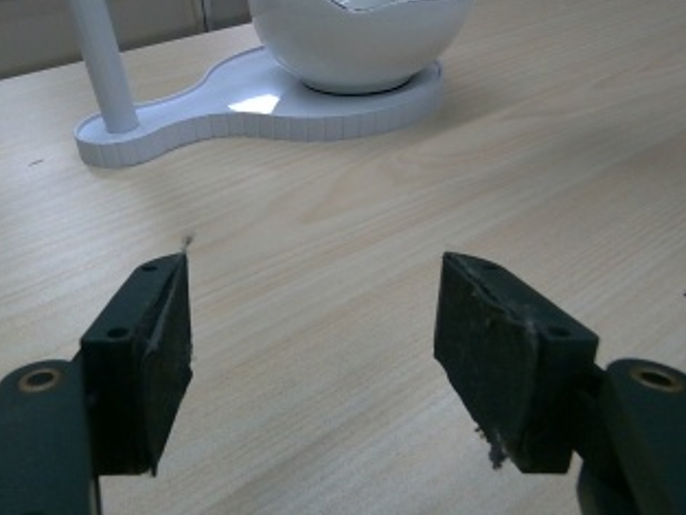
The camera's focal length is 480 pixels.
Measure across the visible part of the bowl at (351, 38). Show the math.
Actual size ~ 10.8 cm
Edge pixels: (264, 41), (450, 41)
Size in the image = 450 - 264 = 186 px
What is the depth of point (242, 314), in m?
0.173
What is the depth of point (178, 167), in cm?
26.6
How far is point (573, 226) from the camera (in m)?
0.202
